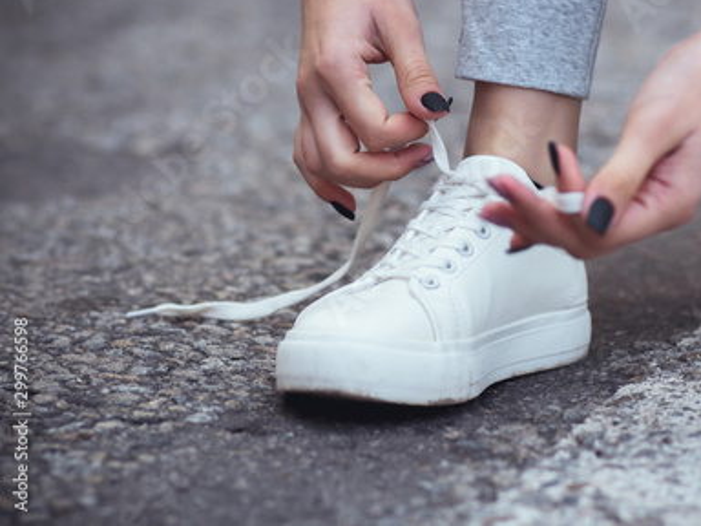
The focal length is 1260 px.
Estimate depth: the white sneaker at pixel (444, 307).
I'd say 78.9 cm.
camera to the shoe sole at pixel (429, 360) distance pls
That's 77.2 cm.
